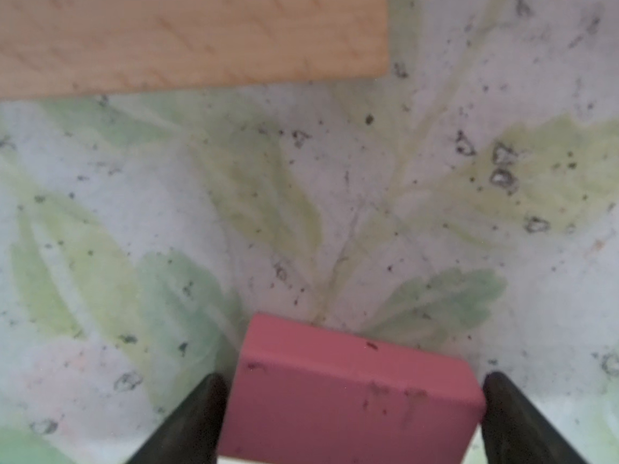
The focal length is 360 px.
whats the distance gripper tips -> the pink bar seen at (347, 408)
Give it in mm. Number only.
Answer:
11
